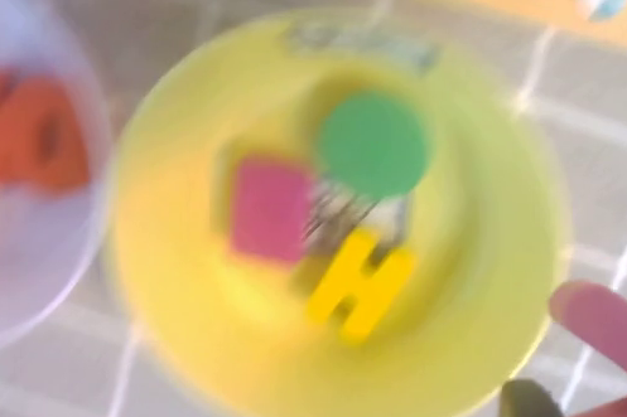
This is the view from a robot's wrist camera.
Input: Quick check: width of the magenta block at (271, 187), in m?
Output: 0.024 m
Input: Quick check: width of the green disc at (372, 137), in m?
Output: 0.033 m
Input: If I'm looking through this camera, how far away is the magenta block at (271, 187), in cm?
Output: 23.3 cm
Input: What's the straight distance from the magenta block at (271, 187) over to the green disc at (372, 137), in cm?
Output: 3.4 cm
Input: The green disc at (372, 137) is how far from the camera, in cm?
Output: 22.6 cm
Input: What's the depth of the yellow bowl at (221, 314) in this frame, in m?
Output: 0.243 m
